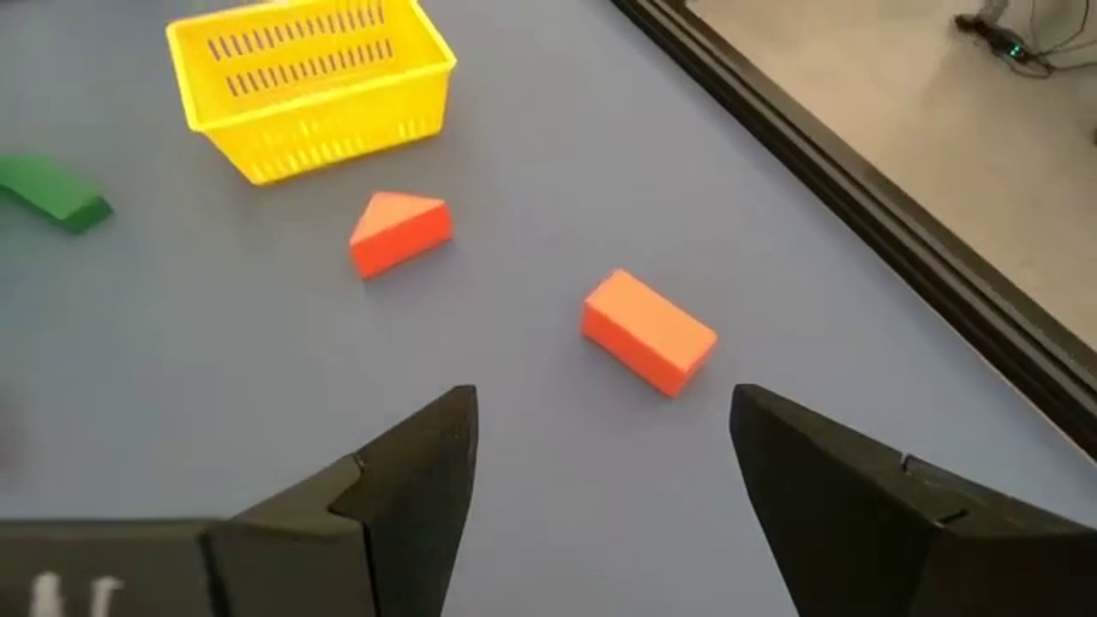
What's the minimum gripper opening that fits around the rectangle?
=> approximately 3.9 centimeters
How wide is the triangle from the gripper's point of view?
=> approximately 5.4 centimeters
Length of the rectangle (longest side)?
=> approximately 6.2 centimeters
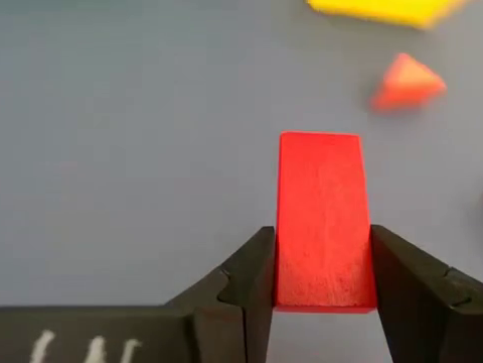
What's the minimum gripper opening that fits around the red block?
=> approximately 2.8 centimeters
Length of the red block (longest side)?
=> approximately 5.9 centimeters
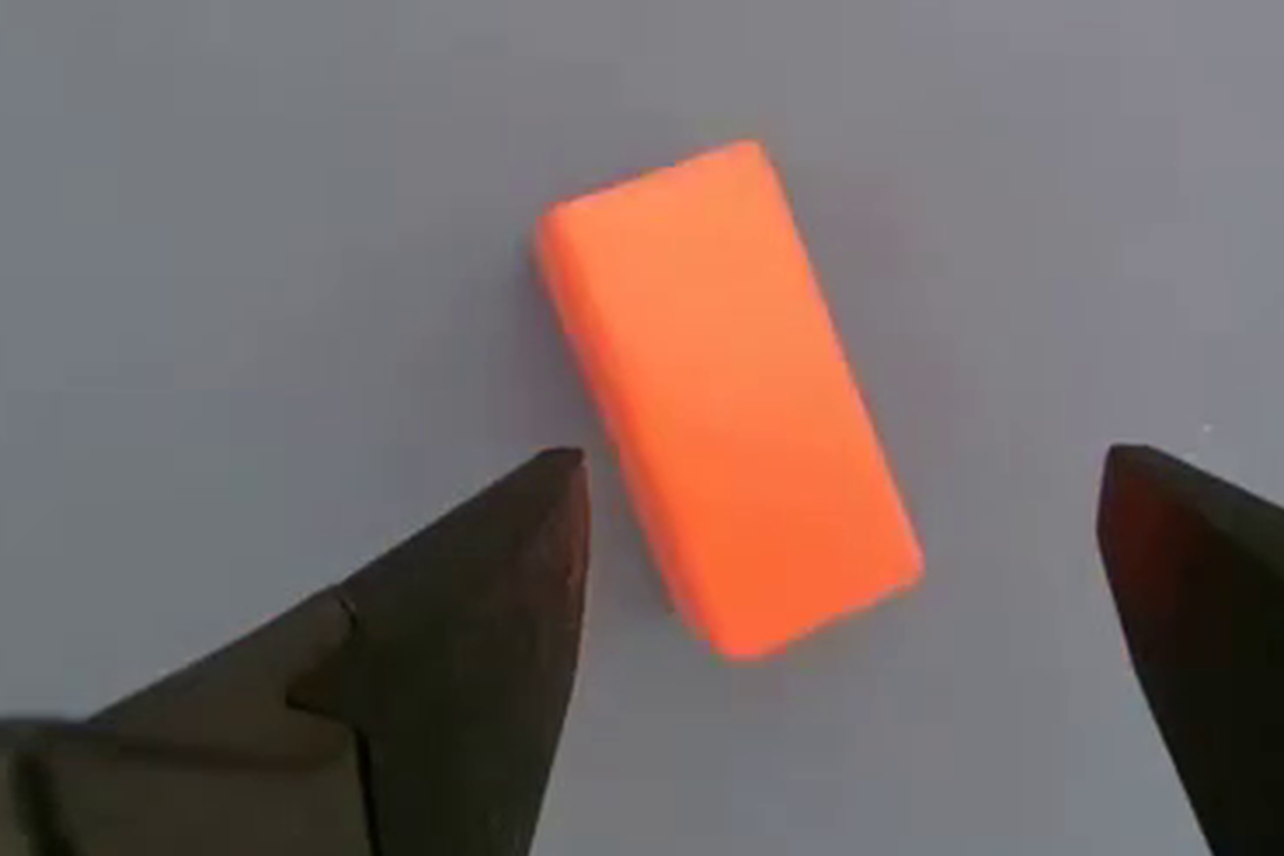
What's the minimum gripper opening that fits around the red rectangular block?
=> approximately 3.2 centimeters
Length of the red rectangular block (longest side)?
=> approximately 6.2 centimeters
